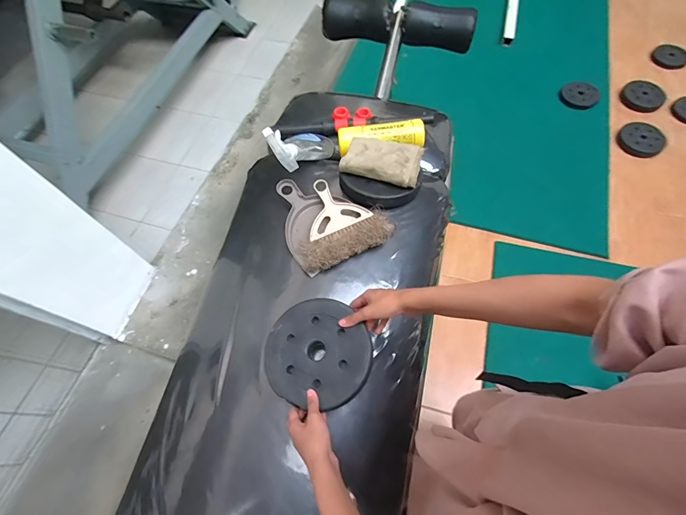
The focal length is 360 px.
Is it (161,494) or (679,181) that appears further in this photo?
(679,181)

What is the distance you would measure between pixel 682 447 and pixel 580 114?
2.10 meters

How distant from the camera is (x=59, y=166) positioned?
154.1 centimetres

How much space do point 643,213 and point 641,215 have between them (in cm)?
1.2

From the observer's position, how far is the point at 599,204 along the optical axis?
184.9 centimetres

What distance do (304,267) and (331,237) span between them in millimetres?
75

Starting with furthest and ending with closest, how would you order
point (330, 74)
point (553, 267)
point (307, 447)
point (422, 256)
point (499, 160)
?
point (499, 160), point (330, 74), point (553, 267), point (422, 256), point (307, 447)

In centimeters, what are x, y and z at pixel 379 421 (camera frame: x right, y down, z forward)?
(6.2, 27.9, 61.5)

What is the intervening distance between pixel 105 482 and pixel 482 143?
7.512ft

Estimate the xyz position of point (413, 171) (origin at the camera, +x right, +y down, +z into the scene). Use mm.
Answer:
(136, -166, 697)

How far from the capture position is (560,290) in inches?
14.56

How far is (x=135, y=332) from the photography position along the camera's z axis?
128.8cm

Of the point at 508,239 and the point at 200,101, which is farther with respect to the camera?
the point at 200,101

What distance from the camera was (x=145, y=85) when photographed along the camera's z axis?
215.3cm

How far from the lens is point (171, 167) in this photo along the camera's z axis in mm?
2011

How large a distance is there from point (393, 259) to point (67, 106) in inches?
61.47

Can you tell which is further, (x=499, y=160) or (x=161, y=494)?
(x=499, y=160)

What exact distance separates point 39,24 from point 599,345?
6.230 ft

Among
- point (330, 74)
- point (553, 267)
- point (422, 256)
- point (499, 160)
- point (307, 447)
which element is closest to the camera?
point (307, 447)

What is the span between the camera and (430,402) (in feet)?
4.06

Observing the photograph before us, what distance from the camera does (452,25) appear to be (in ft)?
3.70

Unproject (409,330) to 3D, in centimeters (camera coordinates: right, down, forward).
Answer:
(12.6, 13.8, 68.3)

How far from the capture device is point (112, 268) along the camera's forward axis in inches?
46.84
